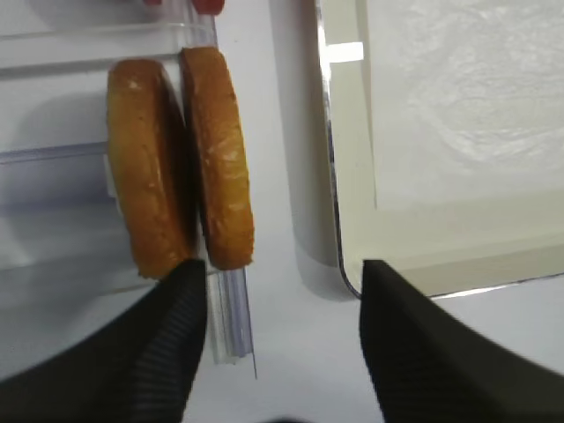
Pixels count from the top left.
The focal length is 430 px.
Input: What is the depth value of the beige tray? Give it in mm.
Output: Around 281 mm.
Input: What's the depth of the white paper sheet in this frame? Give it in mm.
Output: The white paper sheet sits about 267 mm away.
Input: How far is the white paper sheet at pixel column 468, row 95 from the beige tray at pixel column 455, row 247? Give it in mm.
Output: I get 96 mm.
